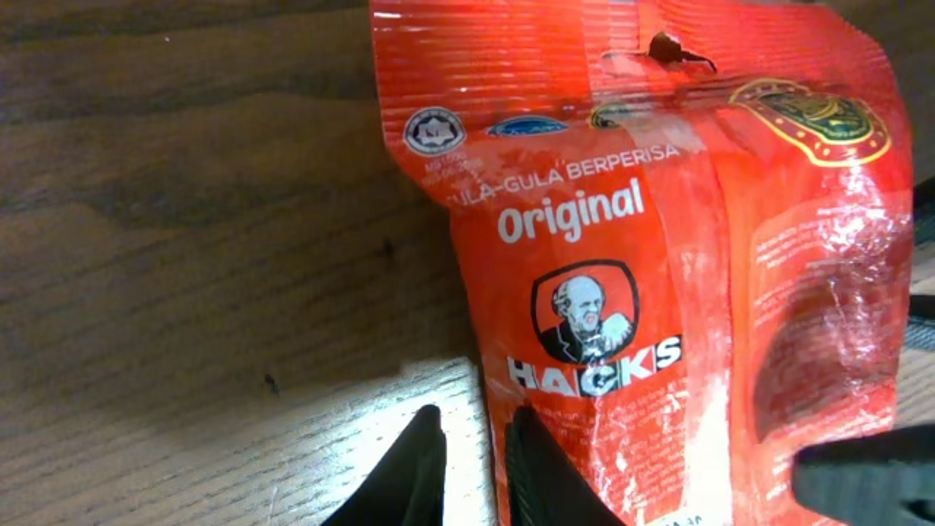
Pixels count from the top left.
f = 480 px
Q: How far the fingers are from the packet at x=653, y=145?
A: roughly 6.4 centimeters
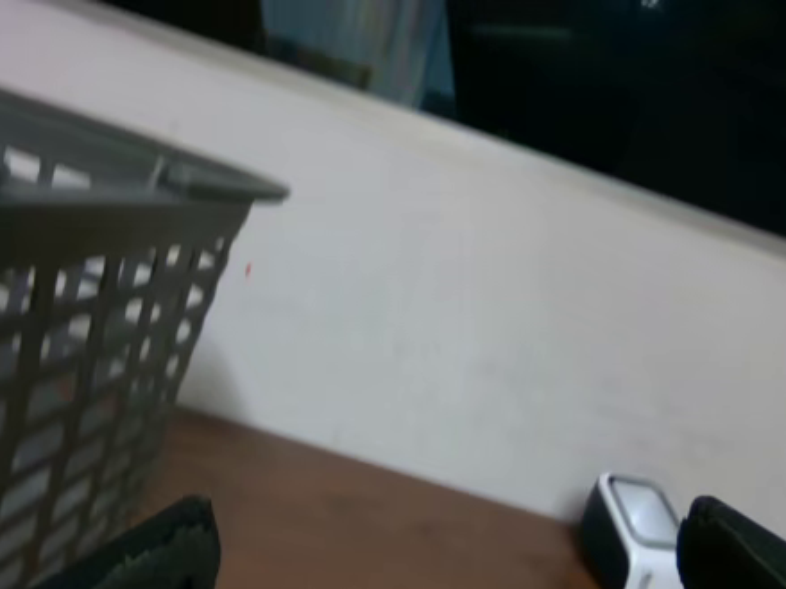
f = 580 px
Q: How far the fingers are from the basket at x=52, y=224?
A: roughly 15.0 centimeters
